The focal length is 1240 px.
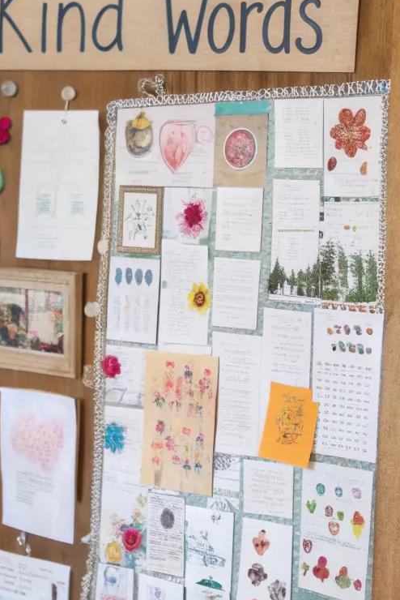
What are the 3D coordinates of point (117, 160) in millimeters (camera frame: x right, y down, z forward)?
(-140, -237, 2123)

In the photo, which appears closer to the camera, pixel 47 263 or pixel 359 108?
pixel 359 108

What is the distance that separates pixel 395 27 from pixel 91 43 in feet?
2.11

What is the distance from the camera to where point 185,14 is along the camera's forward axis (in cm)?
204

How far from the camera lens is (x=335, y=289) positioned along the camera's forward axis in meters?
1.89

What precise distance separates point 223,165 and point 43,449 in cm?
62

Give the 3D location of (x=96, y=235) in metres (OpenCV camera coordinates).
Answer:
(-0.18, -0.11, 2.16)

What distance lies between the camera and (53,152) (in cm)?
220

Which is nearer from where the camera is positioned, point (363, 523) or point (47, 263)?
point (363, 523)

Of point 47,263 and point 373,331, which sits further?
point 47,263

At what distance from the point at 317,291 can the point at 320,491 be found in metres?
0.31

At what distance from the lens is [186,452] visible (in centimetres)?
203

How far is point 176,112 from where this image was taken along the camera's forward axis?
6.74 feet

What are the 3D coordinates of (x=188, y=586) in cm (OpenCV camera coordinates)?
(-2, 47, 204)

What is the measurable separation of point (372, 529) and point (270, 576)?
0.20m

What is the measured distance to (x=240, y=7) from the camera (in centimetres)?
199

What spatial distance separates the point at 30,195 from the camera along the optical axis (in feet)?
7.31

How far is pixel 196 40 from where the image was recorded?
202 centimetres

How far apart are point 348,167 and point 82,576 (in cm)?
86

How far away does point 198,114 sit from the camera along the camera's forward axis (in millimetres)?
2031

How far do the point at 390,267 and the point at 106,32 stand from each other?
73 cm
